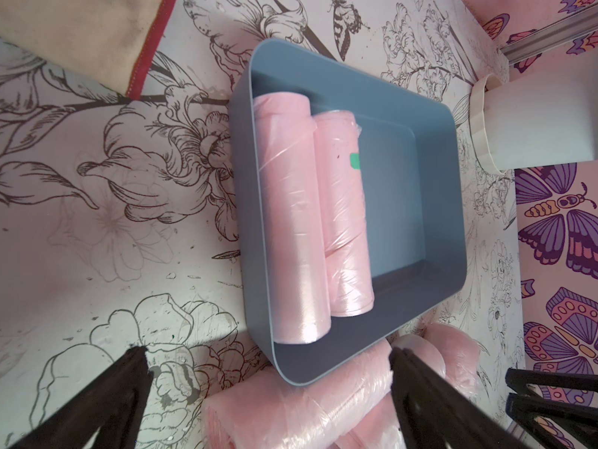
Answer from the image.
Along the camera's viewing axis, pixel (62, 142) is 10.6 centimetres out.
Measured from the camera, pixel (264, 183) is 13.3 centimetres away.
In the real scene, pixel (62, 142) and pixel (353, 265) are separated by 17.0 centimetres, point to point.
Of pixel (100, 26) and pixel (214, 364), the camera is farther from pixel (214, 364).
The z-distance from the camera to pixel (237, 323) is 16.3 centimetres.
Pixel (218, 26) lies at roughly 16.0 centimetres from the camera.
As the crow flies, pixel (214, 364) to pixel (218, 26) is 20.4 centimetres.
